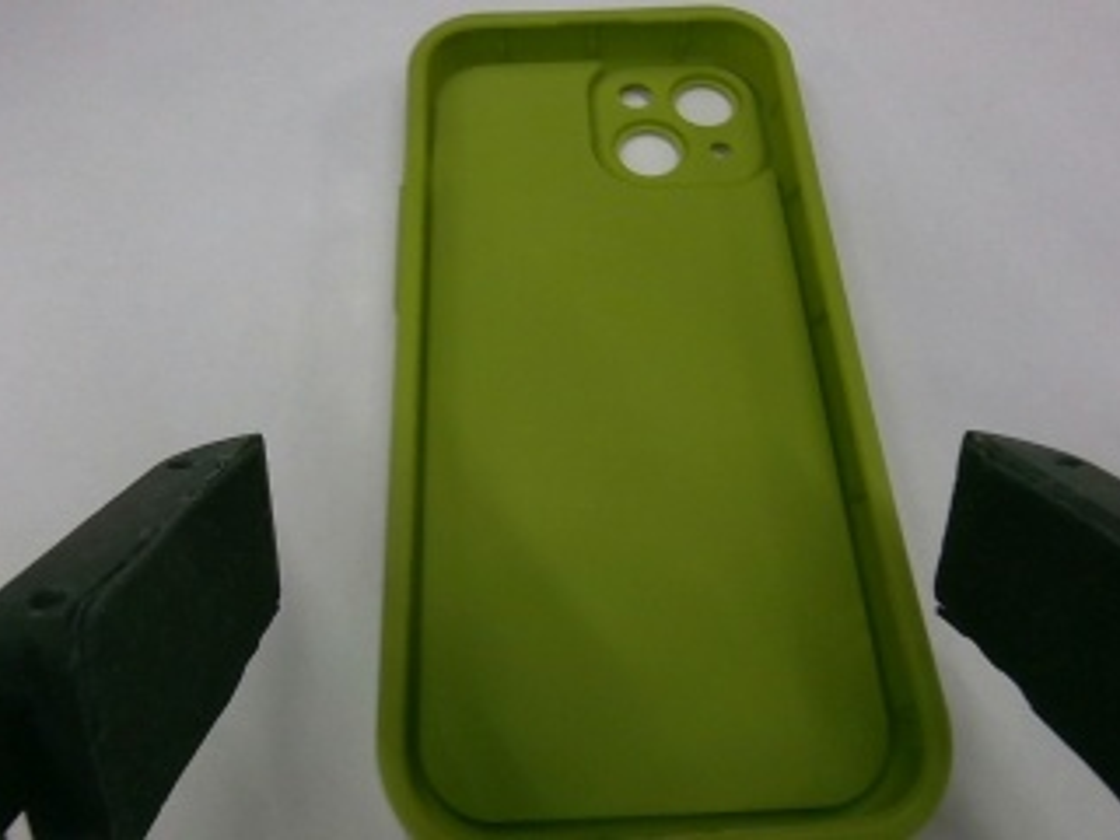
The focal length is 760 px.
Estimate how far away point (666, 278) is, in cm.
14.3
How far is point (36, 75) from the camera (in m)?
0.167
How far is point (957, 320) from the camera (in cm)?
14.0
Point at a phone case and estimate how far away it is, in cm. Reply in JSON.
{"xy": [649, 421], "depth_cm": 13.1}
